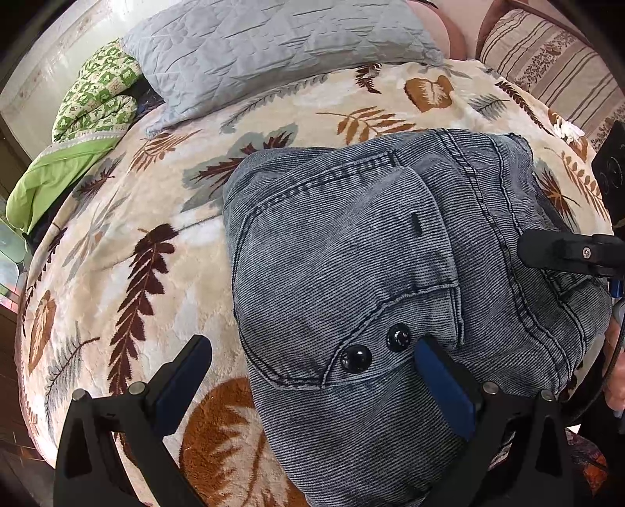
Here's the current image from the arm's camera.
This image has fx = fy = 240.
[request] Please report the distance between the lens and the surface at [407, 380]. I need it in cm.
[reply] 9.8cm
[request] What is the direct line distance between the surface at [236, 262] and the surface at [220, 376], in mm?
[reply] 74mm
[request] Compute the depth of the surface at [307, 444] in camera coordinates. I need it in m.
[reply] 0.092m
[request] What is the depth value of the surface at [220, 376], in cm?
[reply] 13.4cm
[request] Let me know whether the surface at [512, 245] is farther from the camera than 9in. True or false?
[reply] false
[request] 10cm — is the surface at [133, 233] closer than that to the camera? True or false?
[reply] false
